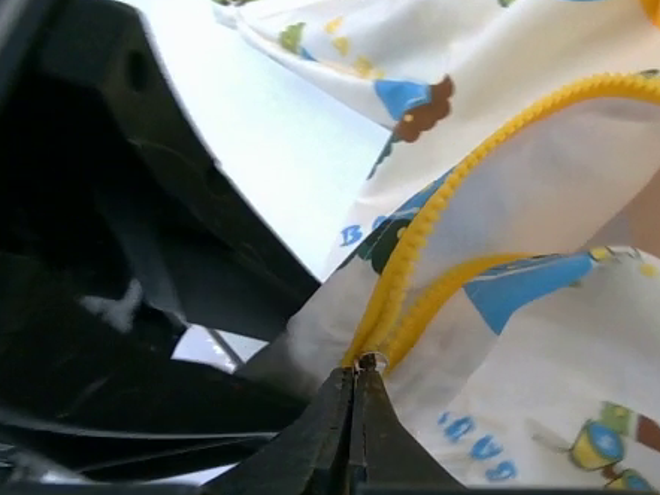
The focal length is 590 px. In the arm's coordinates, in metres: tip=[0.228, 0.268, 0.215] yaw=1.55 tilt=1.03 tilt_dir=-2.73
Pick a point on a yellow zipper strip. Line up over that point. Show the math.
Yellow zipper strip: pixel (377, 334)
Where the gripper would land: (407, 375)
Offset right in the picture ≈ 0.000 m
Offset up in the picture ≈ 0.012 m
Picture right, in the arm's axes = (cos(yaw), sin(yaw)) = (cos(1.55), sin(1.55)) = (0.021, 1.000)
Picture up, in the arm's axes = (-sin(yaw), cos(yaw)) = (-1.000, 0.021)
Move = offset right × picture right + offset up × picture up = 0.000 × (0.021, 1.000) + 0.012 × (-1.000, 0.021) = (-0.012, 0.000) m
Target = tip + move = (0.228, 0.268) + (-0.012, 0.000) = (0.216, 0.268) m
Length of the move = √((-0.012)² + 0.000²) = 0.012 m
Lined up before moving (within 0.02 m)? 0.012 < 0.02, so yes
